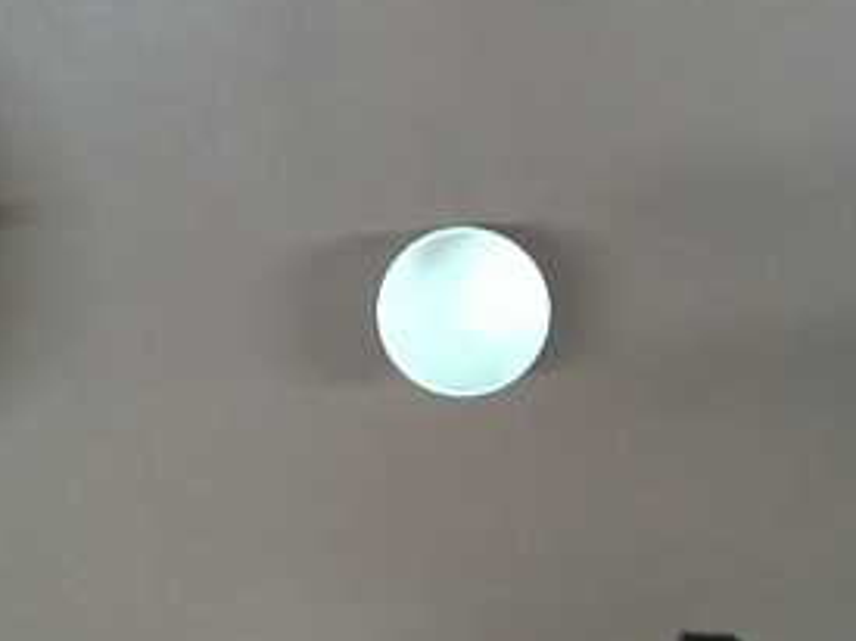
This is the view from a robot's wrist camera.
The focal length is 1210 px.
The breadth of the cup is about 9 centimetres.
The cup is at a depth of 62 centimetres.
